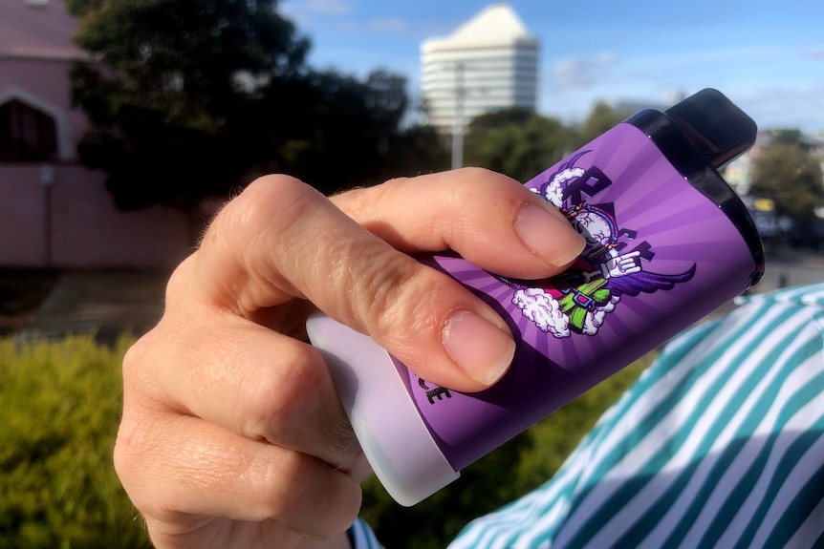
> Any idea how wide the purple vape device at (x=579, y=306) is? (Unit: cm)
3.7 cm.
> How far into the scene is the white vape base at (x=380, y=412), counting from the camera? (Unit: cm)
15.7 cm.
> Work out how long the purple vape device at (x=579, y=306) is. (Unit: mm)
91 mm.
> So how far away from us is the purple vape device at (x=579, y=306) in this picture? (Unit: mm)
157 mm.
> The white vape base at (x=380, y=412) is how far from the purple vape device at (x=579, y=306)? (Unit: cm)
4.0 cm.
